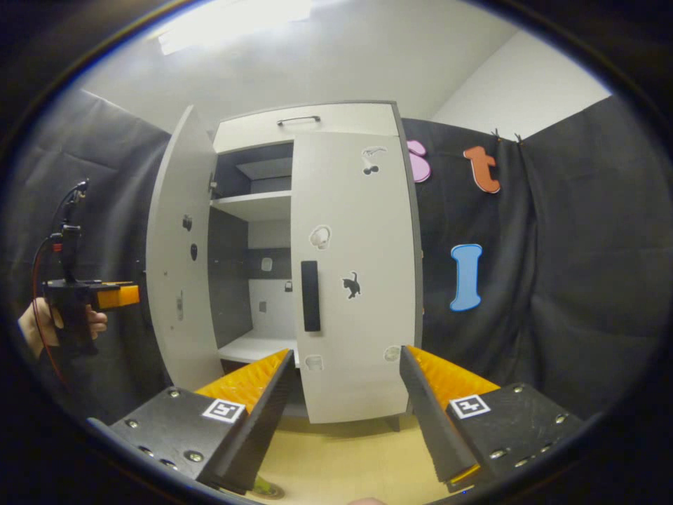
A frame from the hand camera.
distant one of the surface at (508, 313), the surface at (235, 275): The surface at (508, 313).
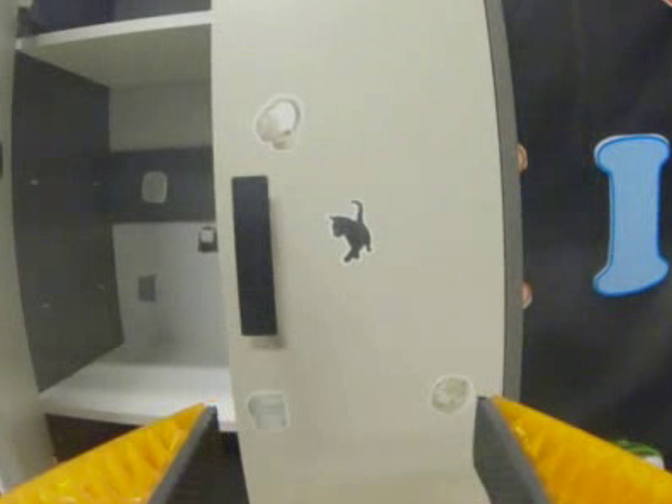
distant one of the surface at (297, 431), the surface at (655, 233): The surface at (655, 233).
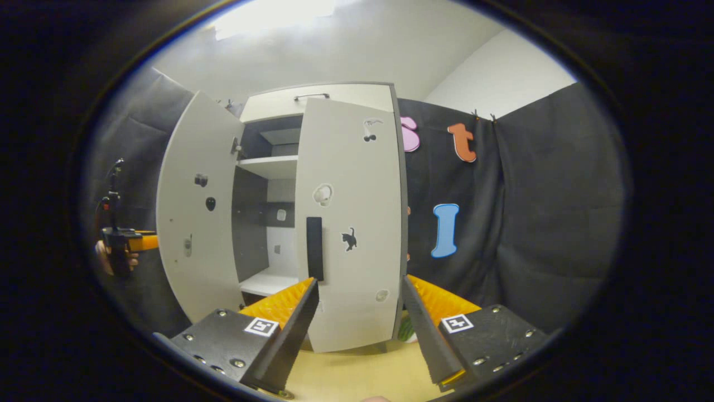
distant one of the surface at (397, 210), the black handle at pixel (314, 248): The surface at (397, 210).
